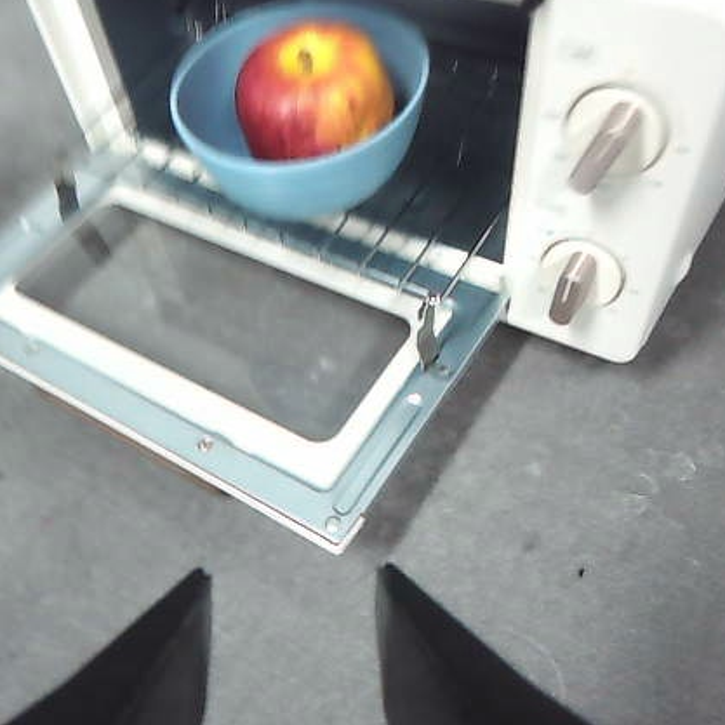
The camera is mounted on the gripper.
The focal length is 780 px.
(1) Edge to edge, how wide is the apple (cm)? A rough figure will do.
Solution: 7 centimetres
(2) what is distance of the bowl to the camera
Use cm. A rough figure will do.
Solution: 35 centimetres
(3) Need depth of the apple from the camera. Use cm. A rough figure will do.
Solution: 35 centimetres
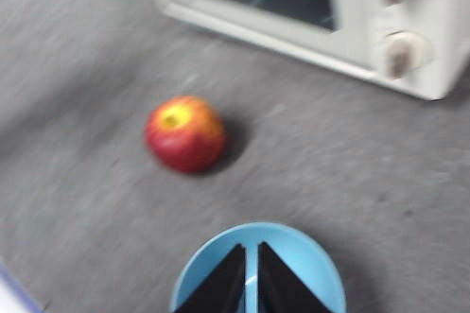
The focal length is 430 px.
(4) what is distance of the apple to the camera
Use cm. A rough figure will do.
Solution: 39 centimetres
